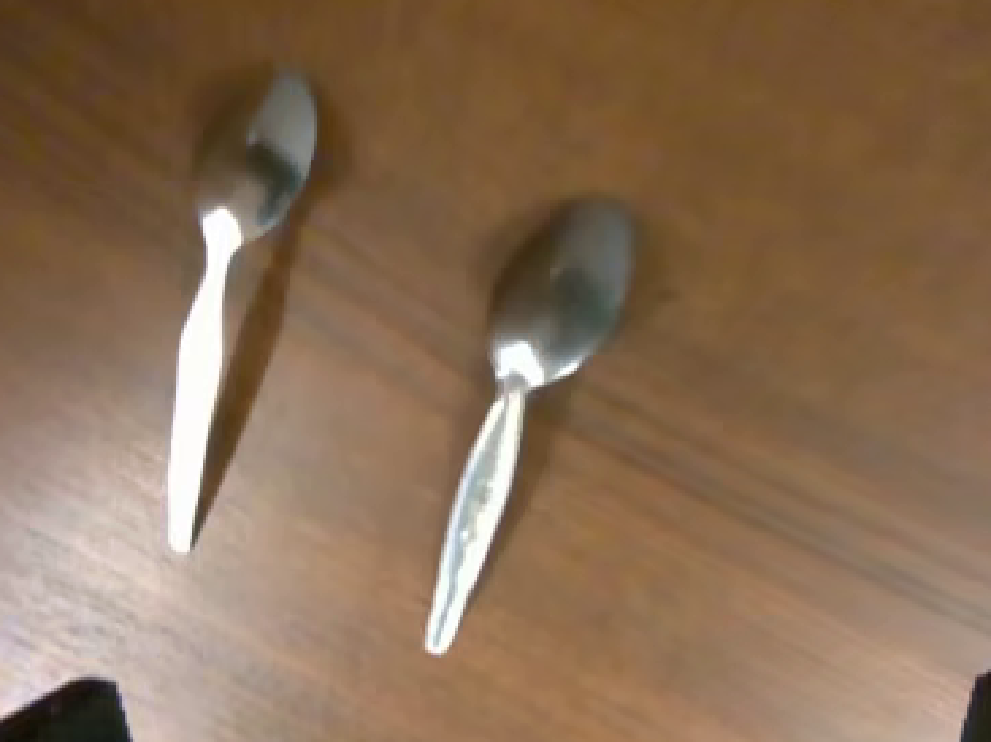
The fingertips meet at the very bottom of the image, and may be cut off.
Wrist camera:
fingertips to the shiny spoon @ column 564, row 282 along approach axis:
120 mm
